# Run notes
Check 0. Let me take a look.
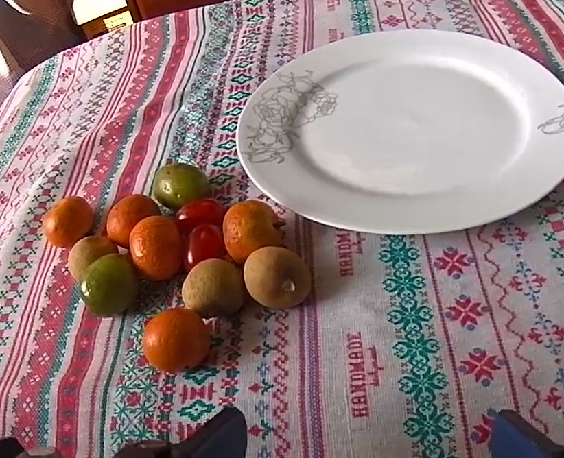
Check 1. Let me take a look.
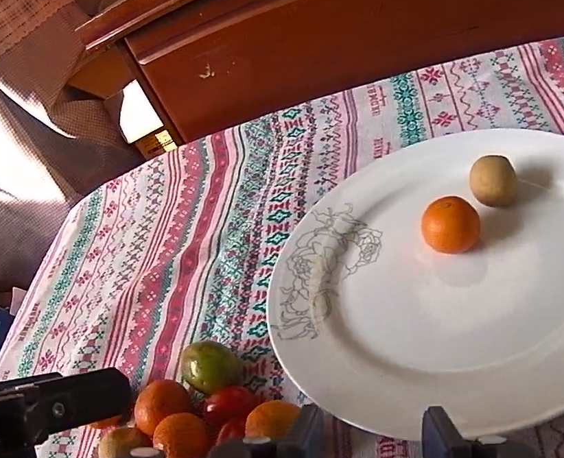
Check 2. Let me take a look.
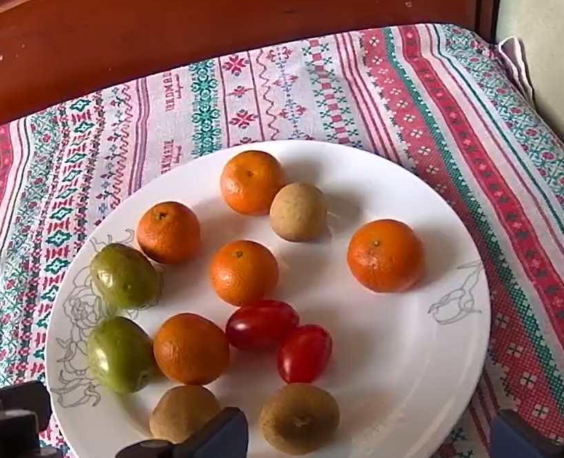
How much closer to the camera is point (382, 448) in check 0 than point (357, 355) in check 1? 4.9 cm
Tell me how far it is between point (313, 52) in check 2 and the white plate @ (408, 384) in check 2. approximately 25.4 cm
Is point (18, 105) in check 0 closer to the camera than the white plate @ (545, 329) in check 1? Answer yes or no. no
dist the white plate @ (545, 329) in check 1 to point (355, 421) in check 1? approximately 9.0 cm
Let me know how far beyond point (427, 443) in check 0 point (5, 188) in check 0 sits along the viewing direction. approximately 19.2 cm
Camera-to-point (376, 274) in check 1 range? approximately 26.2 cm
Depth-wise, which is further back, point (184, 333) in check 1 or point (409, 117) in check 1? point (409, 117) in check 1
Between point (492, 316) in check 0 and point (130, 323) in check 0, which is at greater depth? point (130, 323) in check 0
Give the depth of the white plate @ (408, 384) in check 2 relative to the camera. approximately 18.8 cm
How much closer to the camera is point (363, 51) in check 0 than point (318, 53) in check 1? 6.0 cm
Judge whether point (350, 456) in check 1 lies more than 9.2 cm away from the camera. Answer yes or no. yes
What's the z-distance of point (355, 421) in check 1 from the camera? approximately 19.0 cm
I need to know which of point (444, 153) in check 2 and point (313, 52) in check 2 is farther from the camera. point (313, 52) in check 2
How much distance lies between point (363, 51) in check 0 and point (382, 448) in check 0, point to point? approximately 27.7 cm
